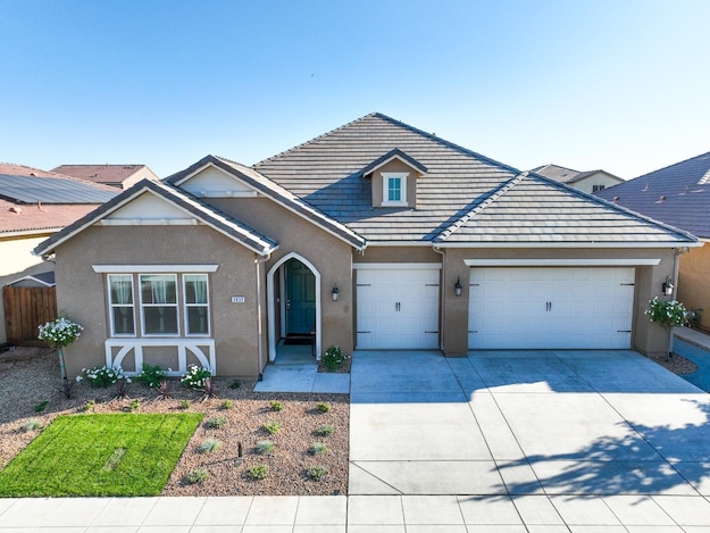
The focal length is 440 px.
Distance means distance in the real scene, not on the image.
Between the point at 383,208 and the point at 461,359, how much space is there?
4.80m

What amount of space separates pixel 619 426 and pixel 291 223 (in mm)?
8312

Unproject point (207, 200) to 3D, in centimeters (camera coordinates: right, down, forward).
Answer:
(-381, -171, 1142)

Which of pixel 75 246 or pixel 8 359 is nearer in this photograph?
pixel 75 246

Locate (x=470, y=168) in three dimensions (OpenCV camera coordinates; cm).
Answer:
(379, -320, 1444)

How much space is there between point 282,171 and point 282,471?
9.72m

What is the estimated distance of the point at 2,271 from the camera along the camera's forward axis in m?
13.0

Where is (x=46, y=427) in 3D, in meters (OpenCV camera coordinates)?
(-5.79, 3.02, 8.30)

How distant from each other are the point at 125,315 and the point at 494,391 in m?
8.62

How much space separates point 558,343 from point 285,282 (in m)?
8.04

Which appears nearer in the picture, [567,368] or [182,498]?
[182,498]

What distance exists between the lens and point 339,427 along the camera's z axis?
27.0 feet

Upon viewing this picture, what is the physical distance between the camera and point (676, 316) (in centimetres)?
1127

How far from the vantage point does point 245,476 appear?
266 inches

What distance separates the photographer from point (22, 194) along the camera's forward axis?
17664 millimetres

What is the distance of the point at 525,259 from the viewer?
11689 mm

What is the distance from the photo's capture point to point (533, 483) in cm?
664

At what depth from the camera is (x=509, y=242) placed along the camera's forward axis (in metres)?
11.3

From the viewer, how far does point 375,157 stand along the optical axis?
14.7 metres

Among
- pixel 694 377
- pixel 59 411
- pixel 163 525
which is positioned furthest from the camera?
pixel 694 377

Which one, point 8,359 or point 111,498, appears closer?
point 111,498

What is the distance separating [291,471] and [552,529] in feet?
12.3

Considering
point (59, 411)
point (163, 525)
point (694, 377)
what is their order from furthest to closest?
point (694, 377) > point (59, 411) > point (163, 525)
